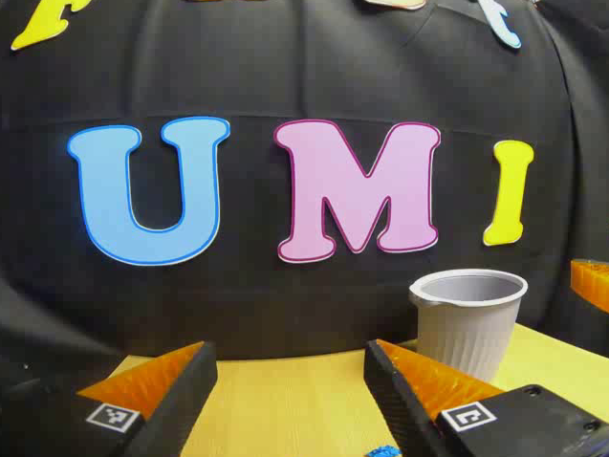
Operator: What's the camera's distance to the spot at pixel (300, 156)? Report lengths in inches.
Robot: 22.7
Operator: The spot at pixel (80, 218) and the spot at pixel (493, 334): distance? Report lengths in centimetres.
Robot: 85.1
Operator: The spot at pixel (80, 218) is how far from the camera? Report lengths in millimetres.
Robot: 513
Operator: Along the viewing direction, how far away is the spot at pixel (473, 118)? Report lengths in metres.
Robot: 0.620
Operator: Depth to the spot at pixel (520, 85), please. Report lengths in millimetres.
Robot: 629
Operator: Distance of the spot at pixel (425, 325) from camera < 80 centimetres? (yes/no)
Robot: yes
